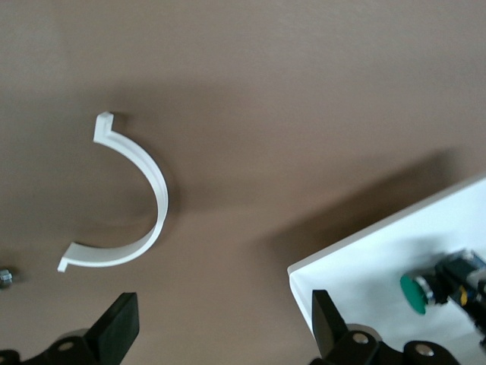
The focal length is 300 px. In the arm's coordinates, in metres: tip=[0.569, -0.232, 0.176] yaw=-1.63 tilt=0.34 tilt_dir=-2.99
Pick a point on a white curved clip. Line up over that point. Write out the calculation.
White curved clip: pixel (161, 199)
Going straight down, the gripper lands at: (223, 174)
Gap right in the image ≈ -0.068 m
Gap up in the image ≈ -0.018 m
Image right, in the arm's axes = (cos(yaw), sin(yaw)) = (cos(-1.63), sin(-1.63)) = (-0.059, -0.998)
Image up, in the arm's axes = (-sin(yaw), cos(yaw)) = (0.998, -0.059)
Move = gap right × image right + gap up × image up = -0.068 × (-0.059, -0.998) + (-0.018) × (0.998, -0.059) = (-0.014, 0.069) m
Target = tip + move = (0.569, -0.232) + (-0.014, 0.069) = (0.555, -0.163) m
Distance to move = √((-0.014)² + 0.069²) = 0.070 m
Already lined up (within 0.02 m)? 0.070 ≥ 0.02, so no
